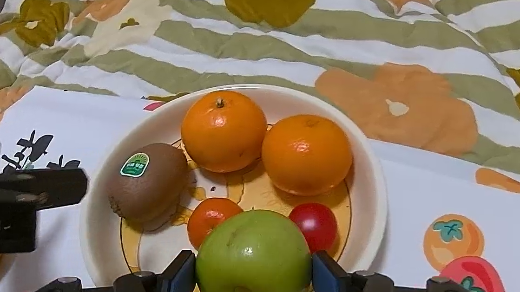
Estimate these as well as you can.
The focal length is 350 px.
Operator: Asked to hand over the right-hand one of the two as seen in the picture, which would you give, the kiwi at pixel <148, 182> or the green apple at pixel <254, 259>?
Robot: the green apple
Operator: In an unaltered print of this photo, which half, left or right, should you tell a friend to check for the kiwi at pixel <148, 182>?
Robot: left
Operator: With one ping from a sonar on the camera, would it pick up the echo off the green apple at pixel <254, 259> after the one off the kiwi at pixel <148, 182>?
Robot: no
